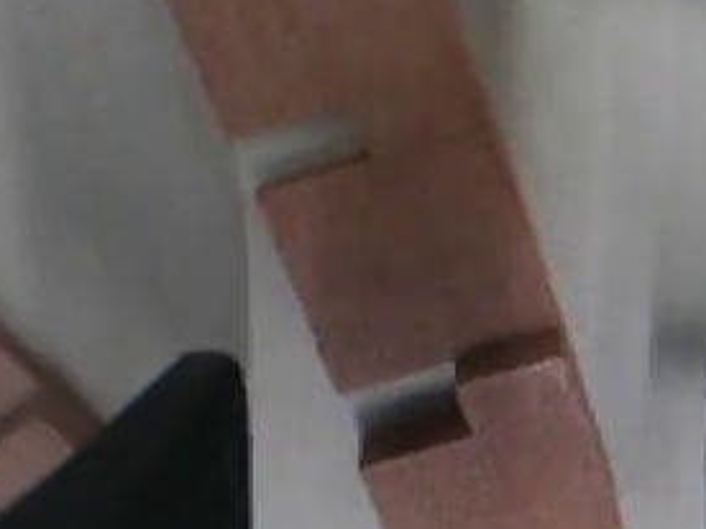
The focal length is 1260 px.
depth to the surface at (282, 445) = 14 cm.
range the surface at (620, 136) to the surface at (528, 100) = 1 cm.
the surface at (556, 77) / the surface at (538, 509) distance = 5 cm.
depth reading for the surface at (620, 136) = 13 cm.
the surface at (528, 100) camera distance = 13 cm.
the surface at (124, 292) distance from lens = 14 cm.
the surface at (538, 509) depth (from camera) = 14 cm.
